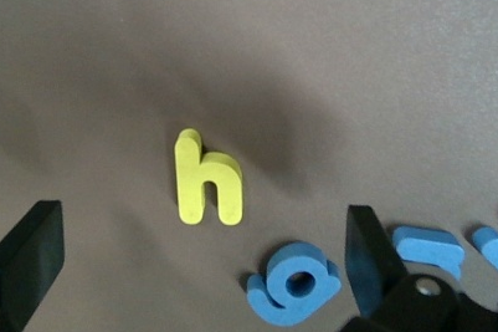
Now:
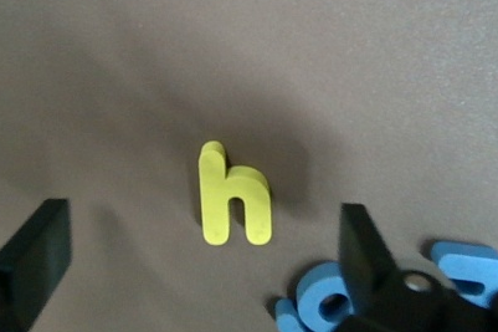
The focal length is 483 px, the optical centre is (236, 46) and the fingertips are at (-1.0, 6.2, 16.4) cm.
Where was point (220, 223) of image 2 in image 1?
[195, 204]
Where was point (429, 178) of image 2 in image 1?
[391, 167]
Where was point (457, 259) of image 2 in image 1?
[416, 243]
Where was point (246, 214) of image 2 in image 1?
[219, 197]
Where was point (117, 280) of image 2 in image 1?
[100, 255]
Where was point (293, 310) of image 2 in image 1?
[263, 285]
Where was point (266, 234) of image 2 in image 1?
[237, 215]
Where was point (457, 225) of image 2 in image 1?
[418, 212]
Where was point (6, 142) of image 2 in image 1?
[0, 127]
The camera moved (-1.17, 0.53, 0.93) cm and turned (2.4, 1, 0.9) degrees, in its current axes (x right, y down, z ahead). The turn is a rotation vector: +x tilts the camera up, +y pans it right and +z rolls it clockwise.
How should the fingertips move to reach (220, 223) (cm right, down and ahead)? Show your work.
In image 1: (195, 204)
Lens distortion: small
With the camera's turn undone = (195, 204) rotated by (-2.4, -1, -0.9) degrees = (189, 228)
Disparity in x = 189 - 220 = -31 px
Pixels from centre = 189 - 236 = -47 px
Depth = (focal length × move right - pixels from centre × move ahead) / disparity = (483 × (-1.17) - (-47) × 0.93) / (-31) = (-565.11 - (-43.71)) / (-31) = -521.4 / (-31) = 16.8 cm
Right of the camera = (x - centre x) × depth / focal length = (220 - 236) × 16.8 / 483 = -0.6 cm
Down from the camera = (y - centre y) × depth / focal length = (223 - 46) × 16.8 / 483 = 6.2 cm
Offset = (right, down, depth) - fingertips = (-0.6, 6.2, 16.8) - (-1.0, 6.2, 16.4) = (0.4, 0.0, 0.4) cm
Between the fingers? yes
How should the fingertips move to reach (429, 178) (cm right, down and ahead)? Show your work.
In image 1: (391, 167)
Lens distortion: small
With the camera's turn undone = (391, 167) rotated by (-2.4, -1, -0.9) degrees = (385, 186)
Disparity in x = 385 - 429 = -44 px
Pixels from centre = 385 - 236 = 149 px
Depth = (focal length × move right - pixels from centre × move ahead) / disparity = (483 × (-1.17) - 149 × 0.93) / (-44) = (-565.11 - 138.57) / (-44) = -703.68 / (-44) = 16.0 cm
Right of the camera = (x - centre x) × depth / focal length = (429 - 236) × 16.0 / 483 = 6.4 cm
Down from the camera = (y - centre y) × depth / focal length = (178 - 46) × 16.0 / 483 = 4.4 cm
Offset = (right, down, depth) - fingertips = (6.4, 4.4, 16.0) - (-1.0, 6.2, 16.4) = (7.4, -1.8, -0.4) cm
Between the fingers? no
